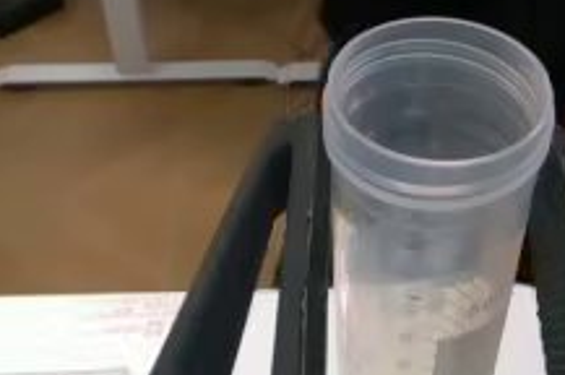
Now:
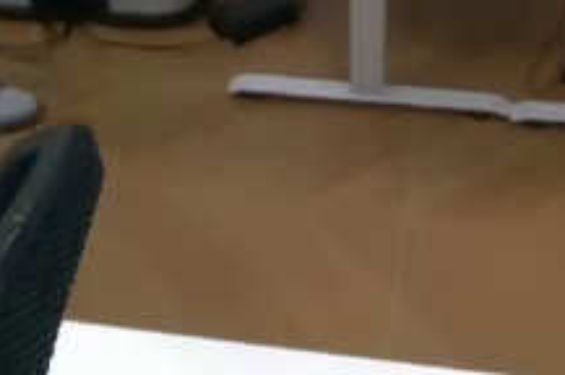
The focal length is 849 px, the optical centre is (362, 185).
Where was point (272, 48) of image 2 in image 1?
[38, 37]
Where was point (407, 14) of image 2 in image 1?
out of view
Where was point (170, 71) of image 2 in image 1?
out of view
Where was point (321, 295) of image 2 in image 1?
[91, 276]
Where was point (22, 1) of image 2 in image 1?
out of view
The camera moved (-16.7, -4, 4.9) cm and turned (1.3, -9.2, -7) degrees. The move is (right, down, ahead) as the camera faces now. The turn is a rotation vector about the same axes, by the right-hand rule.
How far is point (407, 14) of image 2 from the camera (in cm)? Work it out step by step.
In image 1: out of view, so can't triangulate
Depth by eye ≈ 206.0 cm
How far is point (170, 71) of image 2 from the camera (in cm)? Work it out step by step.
In image 1: out of view, so can't triangulate
Depth by eye ≈ 186.5 cm
